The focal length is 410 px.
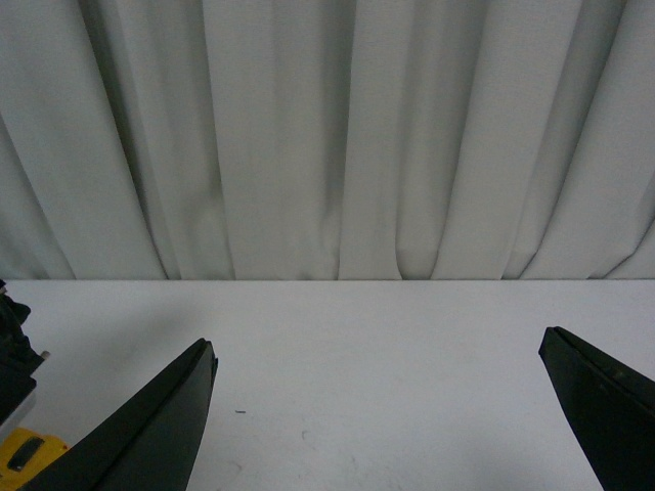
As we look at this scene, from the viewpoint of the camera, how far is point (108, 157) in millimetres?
433

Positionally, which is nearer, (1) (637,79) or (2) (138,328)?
(1) (637,79)

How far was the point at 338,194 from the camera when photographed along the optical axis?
1.538 ft

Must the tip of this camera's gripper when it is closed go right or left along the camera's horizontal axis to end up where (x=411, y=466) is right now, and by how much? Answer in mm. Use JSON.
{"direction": "right", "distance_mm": 60}

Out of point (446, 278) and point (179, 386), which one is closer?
point (179, 386)

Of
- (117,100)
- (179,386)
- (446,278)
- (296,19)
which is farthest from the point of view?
(446,278)

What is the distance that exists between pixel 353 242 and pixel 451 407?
21.3cm

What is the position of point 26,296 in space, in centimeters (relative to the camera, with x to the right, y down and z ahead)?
(-38.2, 5.8, 51.1)

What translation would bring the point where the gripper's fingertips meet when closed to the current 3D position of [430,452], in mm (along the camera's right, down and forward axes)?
(77, 146, 236)

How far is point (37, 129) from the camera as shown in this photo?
41.2cm

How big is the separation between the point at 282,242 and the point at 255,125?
151 millimetres

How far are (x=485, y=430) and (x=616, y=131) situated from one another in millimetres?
320

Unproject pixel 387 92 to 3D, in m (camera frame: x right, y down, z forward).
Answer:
(0.056, -0.149, 0.382)

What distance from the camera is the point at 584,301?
505mm

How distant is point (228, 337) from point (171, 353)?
62 millimetres

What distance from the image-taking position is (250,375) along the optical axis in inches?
16.03

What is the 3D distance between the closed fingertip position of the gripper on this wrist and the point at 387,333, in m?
0.371

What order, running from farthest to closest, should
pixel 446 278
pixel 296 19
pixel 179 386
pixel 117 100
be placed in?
1. pixel 446 278
2. pixel 117 100
3. pixel 296 19
4. pixel 179 386

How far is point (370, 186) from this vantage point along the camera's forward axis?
0.445 meters

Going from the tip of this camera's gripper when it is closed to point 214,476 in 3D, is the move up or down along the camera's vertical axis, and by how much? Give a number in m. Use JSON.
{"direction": "down", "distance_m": 0.156}

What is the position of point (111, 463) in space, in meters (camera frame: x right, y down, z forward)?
(-0.034, 0.033, 0.062)

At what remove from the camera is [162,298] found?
0.510 meters

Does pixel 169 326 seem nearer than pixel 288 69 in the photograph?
No

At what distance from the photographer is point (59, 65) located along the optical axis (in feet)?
1.237

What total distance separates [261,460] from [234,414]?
53 millimetres

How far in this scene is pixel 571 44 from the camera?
37.9cm

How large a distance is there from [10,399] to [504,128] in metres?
0.439
